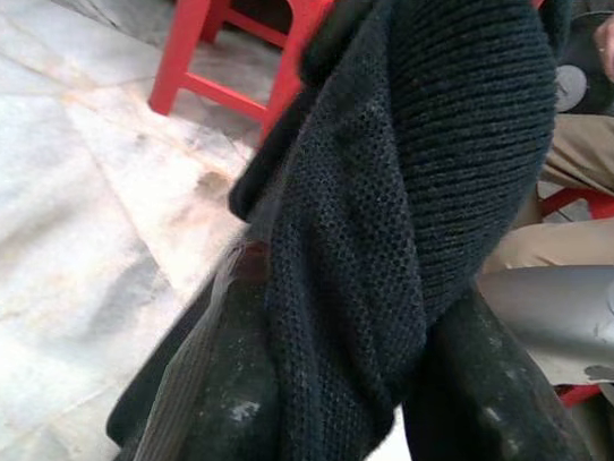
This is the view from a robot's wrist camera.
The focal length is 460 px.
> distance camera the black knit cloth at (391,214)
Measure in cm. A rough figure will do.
6 centimeters.
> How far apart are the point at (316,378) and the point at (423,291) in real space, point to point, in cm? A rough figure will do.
2 centimeters.
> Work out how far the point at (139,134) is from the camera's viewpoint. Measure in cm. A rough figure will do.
100 centimeters.
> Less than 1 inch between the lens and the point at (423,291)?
No.
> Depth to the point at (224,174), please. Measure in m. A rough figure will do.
1.04 meters.
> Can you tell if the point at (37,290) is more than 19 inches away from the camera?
Yes.
